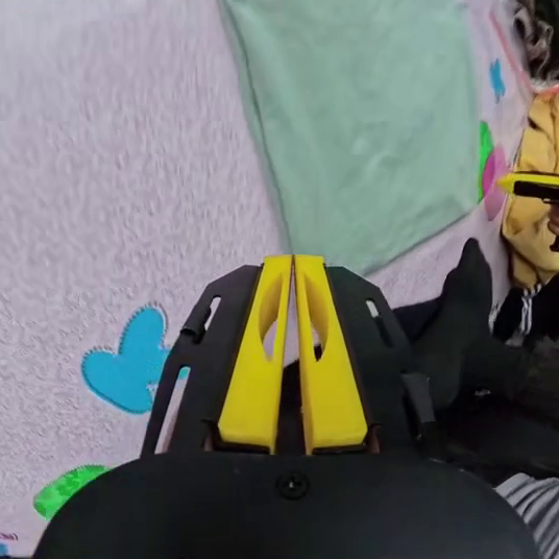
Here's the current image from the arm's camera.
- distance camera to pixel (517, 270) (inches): 22.5
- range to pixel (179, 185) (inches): 8.4
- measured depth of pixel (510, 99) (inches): 17.9
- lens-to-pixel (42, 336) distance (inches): 7.5
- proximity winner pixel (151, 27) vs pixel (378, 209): pixel (151, 27)
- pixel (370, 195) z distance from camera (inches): 12.0
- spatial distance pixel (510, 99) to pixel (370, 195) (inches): 21.2
